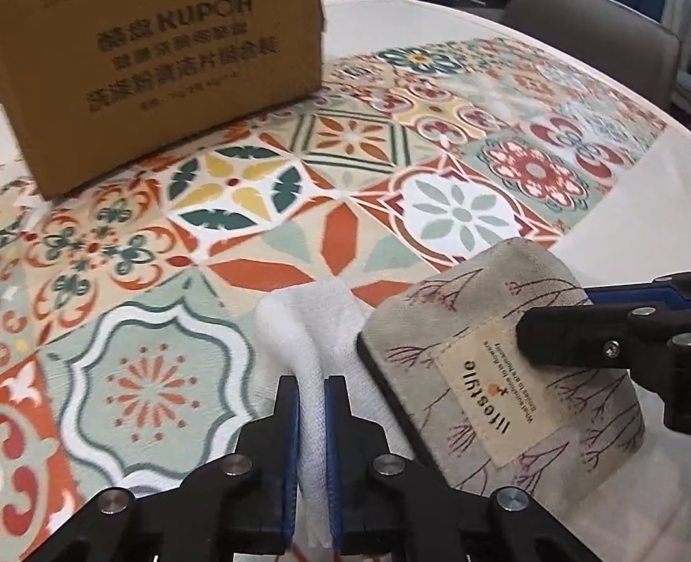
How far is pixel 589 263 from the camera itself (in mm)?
203

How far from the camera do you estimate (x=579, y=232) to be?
21.9 cm

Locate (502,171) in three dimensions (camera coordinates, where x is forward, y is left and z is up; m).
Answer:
(0.253, -0.109, 0.075)

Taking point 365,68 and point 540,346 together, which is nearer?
point 540,346

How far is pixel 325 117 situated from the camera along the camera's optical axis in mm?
284

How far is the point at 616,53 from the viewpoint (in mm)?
513

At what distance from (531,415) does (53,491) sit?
17.7 cm

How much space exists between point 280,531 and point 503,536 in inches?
1.64

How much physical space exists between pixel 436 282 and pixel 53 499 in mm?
169

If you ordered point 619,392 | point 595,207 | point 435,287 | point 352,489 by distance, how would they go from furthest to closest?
point 595,207
point 435,287
point 619,392
point 352,489

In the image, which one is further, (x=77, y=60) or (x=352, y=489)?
(x=77, y=60)

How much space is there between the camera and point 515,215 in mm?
224

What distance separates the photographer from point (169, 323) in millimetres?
162

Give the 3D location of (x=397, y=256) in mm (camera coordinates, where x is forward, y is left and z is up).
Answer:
(195, -26, 12)

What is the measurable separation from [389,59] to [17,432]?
0.447 meters

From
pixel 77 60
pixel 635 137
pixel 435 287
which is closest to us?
pixel 435 287

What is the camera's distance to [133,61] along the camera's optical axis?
7.43 inches

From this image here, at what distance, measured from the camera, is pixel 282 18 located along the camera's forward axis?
23.3 centimetres

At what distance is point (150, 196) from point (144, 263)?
0.057 m

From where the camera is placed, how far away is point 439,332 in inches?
5.36

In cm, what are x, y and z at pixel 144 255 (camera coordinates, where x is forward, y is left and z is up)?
(18.8, 10.3, 1.4)

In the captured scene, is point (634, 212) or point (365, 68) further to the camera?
point (365, 68)

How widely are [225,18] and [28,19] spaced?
4.89 inches
